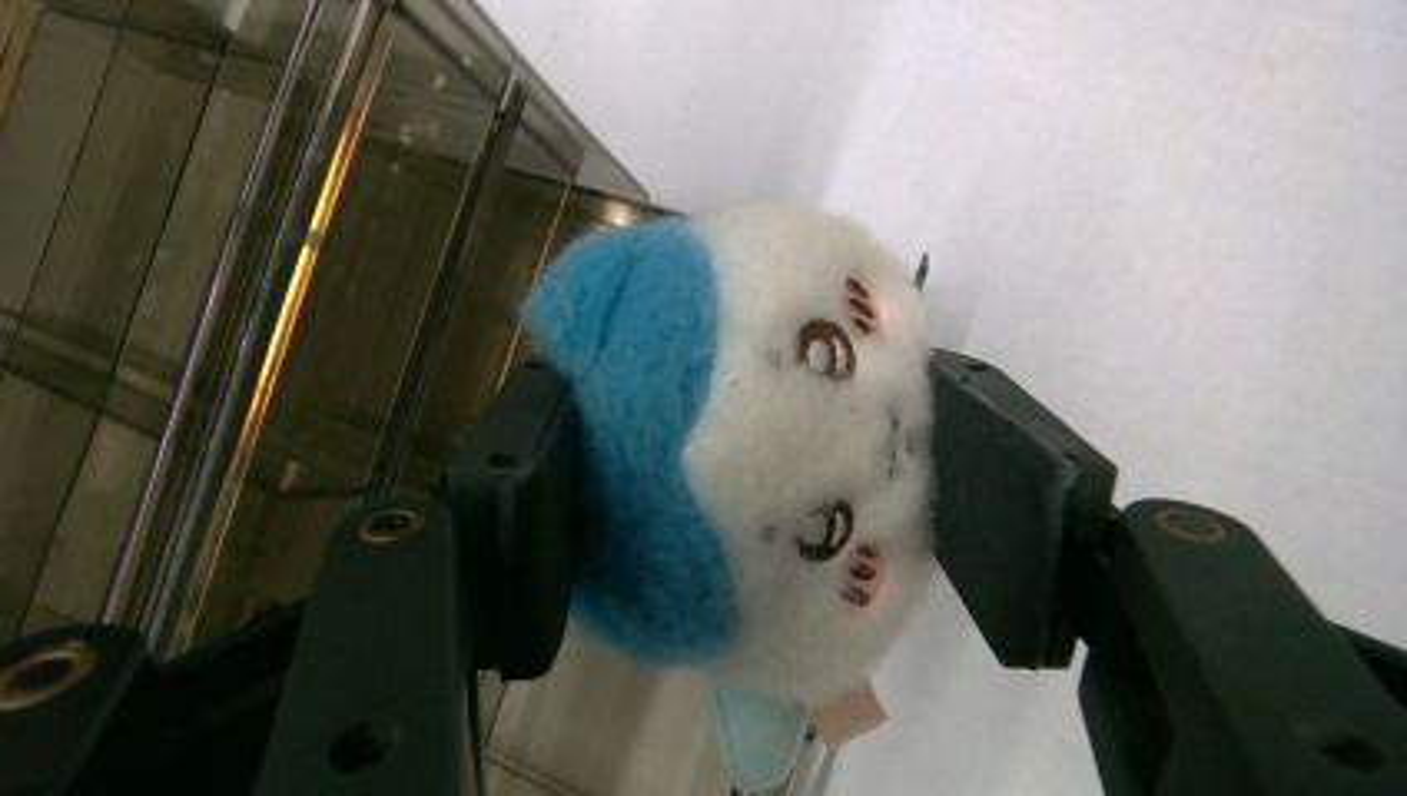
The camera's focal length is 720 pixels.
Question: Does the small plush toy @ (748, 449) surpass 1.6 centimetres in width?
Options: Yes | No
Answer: Yes

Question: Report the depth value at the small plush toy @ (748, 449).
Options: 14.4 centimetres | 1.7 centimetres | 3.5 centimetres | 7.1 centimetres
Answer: 7.1 centimetres

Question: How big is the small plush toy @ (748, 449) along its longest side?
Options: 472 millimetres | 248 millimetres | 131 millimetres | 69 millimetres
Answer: 69 millimetres

